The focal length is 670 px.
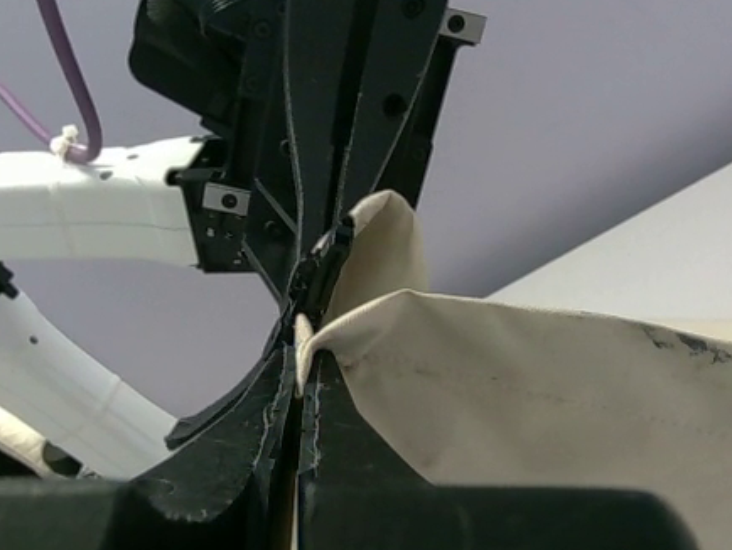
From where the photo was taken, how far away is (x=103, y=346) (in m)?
0.85

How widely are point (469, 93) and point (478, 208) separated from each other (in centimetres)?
12.7

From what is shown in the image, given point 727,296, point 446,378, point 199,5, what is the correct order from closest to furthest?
point 446,378 → point 199,5 → point 727,296

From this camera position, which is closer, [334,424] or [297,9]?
[334,424]

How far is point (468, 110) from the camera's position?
0.66m

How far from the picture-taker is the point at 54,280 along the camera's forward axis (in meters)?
0.79

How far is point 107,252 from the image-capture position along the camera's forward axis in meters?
0.35

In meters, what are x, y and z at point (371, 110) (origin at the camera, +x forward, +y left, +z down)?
(0.214, -0.002, -0.053)

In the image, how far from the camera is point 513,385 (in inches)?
7.23

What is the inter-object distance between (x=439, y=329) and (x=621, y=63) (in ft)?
1.79

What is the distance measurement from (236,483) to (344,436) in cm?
2.2

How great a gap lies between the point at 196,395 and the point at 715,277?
2.113 feet

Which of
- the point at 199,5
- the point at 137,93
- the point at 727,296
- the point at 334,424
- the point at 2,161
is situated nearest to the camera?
the point at 334,424

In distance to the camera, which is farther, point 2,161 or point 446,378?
point 2,161

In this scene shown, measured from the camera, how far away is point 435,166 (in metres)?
0.70

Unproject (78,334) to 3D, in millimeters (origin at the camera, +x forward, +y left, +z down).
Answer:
(844, 376, 78)

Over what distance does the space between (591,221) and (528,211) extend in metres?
0.07

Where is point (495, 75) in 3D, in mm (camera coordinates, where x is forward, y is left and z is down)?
(639, -122, -190)

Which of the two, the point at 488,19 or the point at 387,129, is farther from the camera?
the point at 488,19

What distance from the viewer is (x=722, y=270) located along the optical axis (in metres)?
0.51

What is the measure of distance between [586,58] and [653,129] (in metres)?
0.10

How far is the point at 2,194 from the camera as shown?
1.119ft

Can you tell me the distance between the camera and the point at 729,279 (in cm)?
50.1
